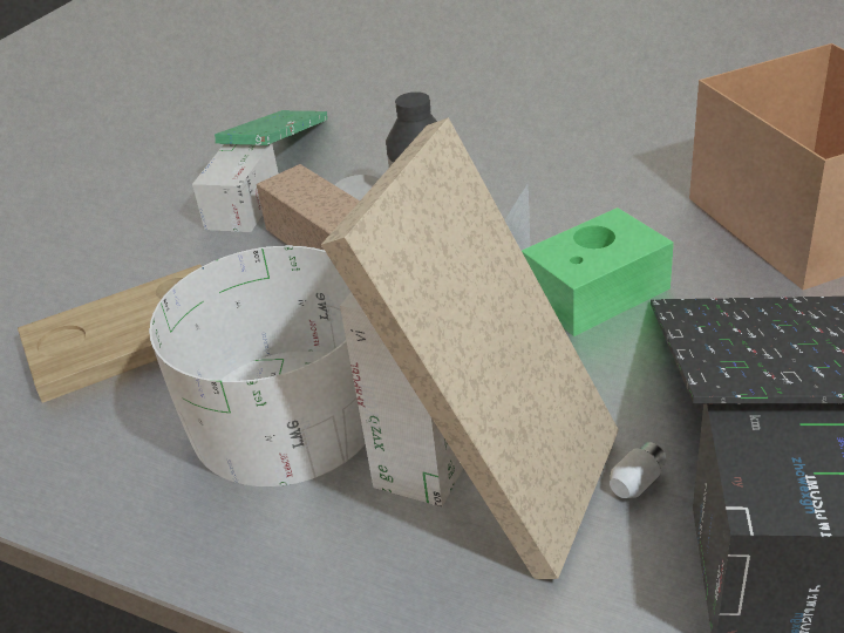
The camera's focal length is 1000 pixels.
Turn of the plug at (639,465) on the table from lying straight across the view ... 45 degrees
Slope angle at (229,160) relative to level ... 0 degrees
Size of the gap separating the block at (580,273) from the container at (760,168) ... 9.0 centimetres
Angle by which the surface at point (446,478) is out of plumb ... 0 degrees
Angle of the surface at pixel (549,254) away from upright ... 90 degrees
